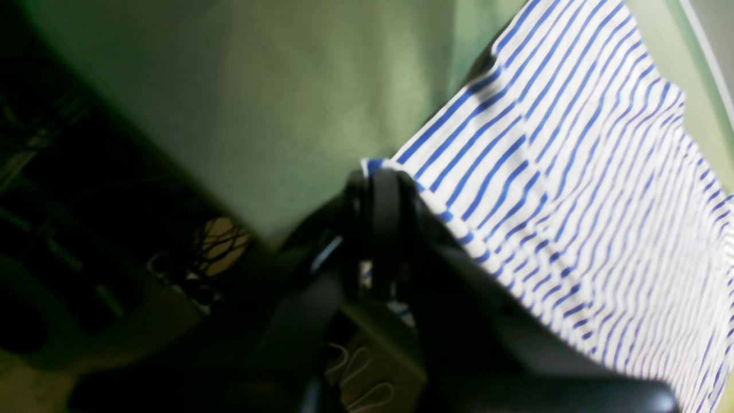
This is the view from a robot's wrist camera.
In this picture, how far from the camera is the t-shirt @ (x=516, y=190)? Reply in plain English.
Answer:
28.5 cm from the camera.
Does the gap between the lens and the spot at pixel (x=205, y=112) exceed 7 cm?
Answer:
Yes.
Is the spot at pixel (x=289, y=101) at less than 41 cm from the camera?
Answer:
Yes.
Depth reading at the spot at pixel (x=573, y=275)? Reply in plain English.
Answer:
That's 31.2 cm.
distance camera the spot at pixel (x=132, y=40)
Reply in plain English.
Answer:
Estimated at 17.2 cm.
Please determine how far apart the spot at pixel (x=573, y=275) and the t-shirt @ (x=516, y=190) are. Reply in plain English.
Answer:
I get 11.3 cm.
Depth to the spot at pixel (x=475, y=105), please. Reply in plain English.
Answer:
27.3 cm, roughly.
